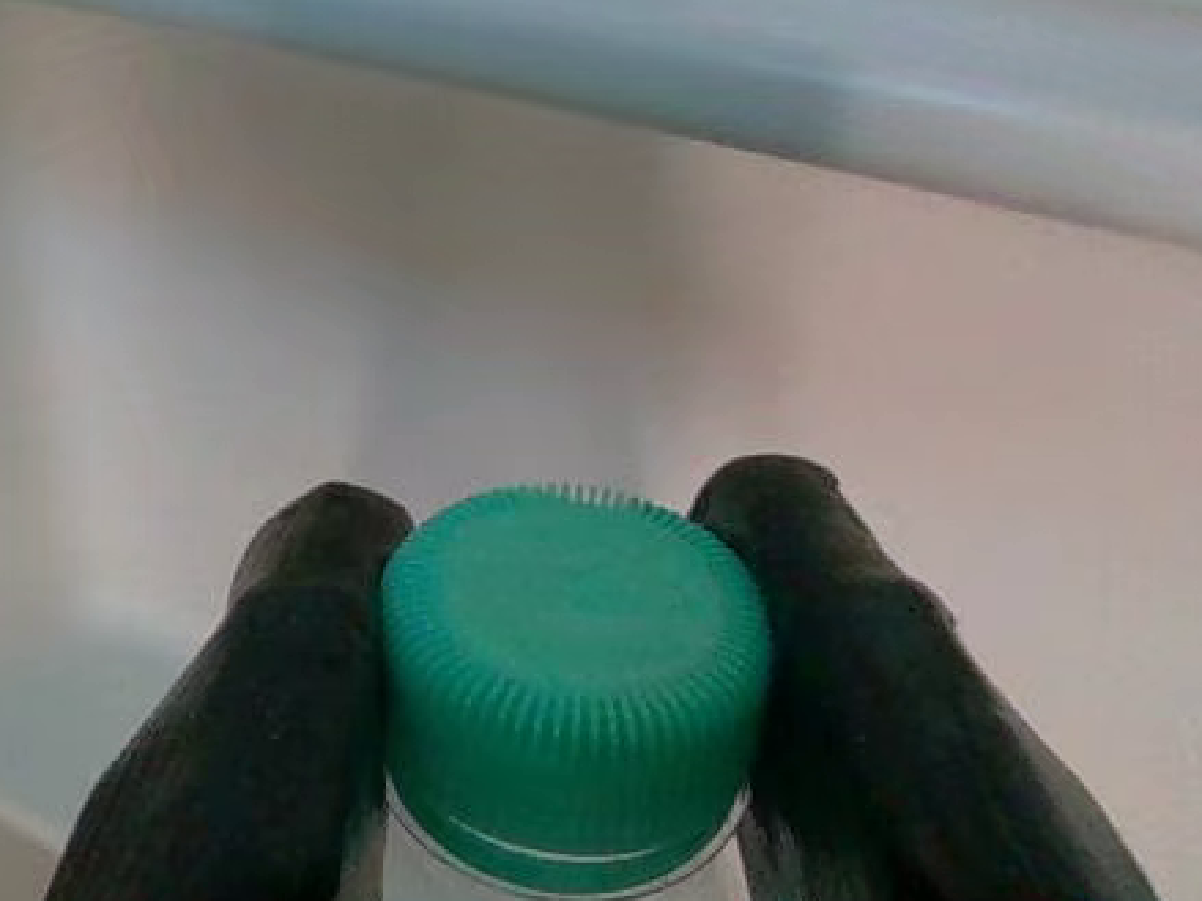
(1) How far does the green cap seen at <576, 636> lie from the point of view of this shot?
Solution: 7.7 cm
(2) gripper aperture needed for the green cap seen at <576, 636>?
Solution: 2.5 cm
